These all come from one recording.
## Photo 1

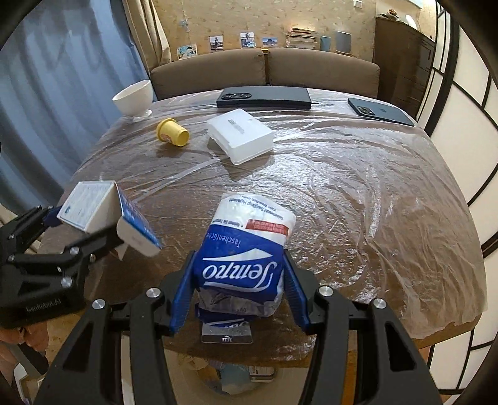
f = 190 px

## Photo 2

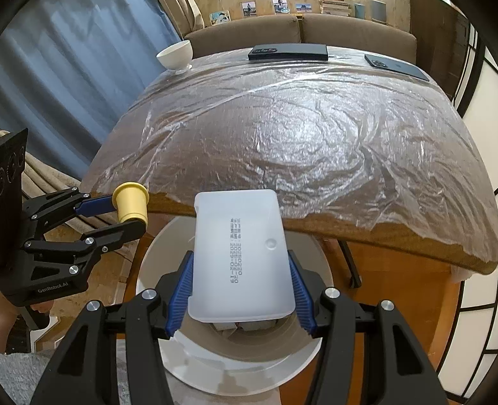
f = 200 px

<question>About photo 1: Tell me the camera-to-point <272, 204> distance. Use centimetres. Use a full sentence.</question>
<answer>The camera sees point <272, 204> at a depth of 12.1 cm.</answer>
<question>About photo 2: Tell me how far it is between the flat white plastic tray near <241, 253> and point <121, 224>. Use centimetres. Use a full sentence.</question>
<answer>The vector from the flat white plastic tray near <241, 253> to point <121, 224> has a length of 9.9 cm.</answer>
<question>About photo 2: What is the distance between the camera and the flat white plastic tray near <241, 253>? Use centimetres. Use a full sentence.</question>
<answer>The flat white plastic tray near <241, 253> sits 10.8 cm from the camera.</answer>
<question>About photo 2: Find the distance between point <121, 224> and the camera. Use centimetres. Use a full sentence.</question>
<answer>The distance between the lens and point <121, 224> is 13.1 cm.</answer>
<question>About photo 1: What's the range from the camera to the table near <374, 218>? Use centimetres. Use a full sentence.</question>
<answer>Measured from the camera, the table near <374, 218> is 14.3 cm away.</answer>
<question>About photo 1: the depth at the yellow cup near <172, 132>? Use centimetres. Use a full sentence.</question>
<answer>The range from the camera to the yellow cup near <172, 132> is 22.1 cm.</answer>
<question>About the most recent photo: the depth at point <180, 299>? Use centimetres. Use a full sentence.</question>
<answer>Seen from the camera, point <180, 299> lies at a depth of 7.8 cm.</answer>
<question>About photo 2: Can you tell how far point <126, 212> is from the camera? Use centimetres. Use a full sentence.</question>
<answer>The distance between the lens and point <126, 212> is 14.0 cm.</answer>
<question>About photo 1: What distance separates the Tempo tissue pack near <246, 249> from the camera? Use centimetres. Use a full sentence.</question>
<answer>The range from the camera to the Tempo tissue pack near <246, 249> is 10.2 cm.</answer>
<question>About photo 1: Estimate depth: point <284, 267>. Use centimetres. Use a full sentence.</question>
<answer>The distance between the lens and point <284, 267> is 10.2 cm.</answer>
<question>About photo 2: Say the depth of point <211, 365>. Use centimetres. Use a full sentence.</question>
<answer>In camera coordinates, point <211, 365> has a depth of 21.5 cm.</answer>
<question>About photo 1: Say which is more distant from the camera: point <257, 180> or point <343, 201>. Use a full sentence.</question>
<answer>For point <257, 180> versus point <343, 201>, the deeper object is point <257, 180>.</answer>
